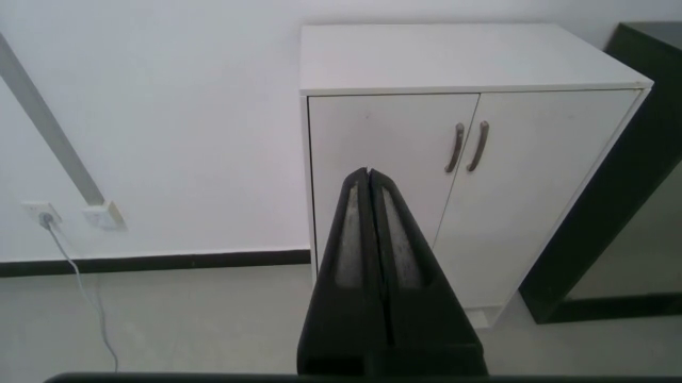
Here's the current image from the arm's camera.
<question>For this image, determine the depth of the spot at (424, 214). (Unit: inches) Just the number.</question>
<answer>26.8</answer>
<question>Point to a wall socket, then give the depth in inches.</question>
<answer>(44, 216), 39.4 inches</answer>
<question>Find the closed white cabinet and give the pixel.</question>
<answer>(523, 192)</answer>
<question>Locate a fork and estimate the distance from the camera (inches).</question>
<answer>not found</answer>
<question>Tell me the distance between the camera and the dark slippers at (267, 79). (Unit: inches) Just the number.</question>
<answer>not in the image</answer>
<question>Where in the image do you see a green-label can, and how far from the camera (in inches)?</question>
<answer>not in view</answer>
